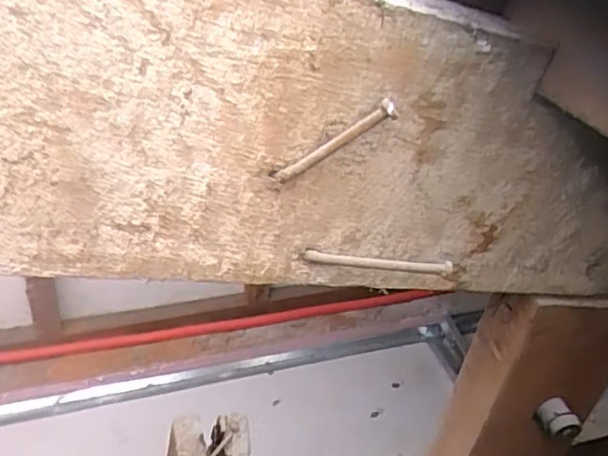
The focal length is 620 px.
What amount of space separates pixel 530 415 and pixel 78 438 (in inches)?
39.30

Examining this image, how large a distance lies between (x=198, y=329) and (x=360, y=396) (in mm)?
375

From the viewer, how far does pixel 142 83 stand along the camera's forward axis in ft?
0.790

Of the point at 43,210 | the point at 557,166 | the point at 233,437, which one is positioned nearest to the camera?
the point at 43,210

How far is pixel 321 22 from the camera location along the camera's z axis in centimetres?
24.8

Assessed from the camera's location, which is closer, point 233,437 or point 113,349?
point 233,437

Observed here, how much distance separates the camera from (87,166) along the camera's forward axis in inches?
9.89

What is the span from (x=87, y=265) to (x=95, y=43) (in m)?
0.099

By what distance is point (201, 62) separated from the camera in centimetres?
24.2

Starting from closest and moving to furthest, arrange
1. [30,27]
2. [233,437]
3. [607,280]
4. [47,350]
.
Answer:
[30,27] → [607,280] → [233,437] → [47,350]

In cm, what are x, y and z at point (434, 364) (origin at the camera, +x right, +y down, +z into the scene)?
(29.3, 30.6, 140.3)

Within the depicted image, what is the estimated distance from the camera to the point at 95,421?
1.244 metres

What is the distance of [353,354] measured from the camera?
1396 millimetres

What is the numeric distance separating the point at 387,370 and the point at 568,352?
3.101 feet

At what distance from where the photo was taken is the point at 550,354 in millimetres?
447

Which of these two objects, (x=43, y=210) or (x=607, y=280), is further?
(x=607, y=280)

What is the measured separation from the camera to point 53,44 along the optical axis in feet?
0.729

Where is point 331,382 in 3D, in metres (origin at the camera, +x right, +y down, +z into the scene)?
(0.060, 0.333, 1.345)

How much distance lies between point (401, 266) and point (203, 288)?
1.056 m

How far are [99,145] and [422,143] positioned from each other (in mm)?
150

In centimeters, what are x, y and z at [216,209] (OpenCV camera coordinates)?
(-4.0, -0.8, 28.3)

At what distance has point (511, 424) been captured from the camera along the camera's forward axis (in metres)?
0.500

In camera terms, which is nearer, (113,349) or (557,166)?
(557,166)
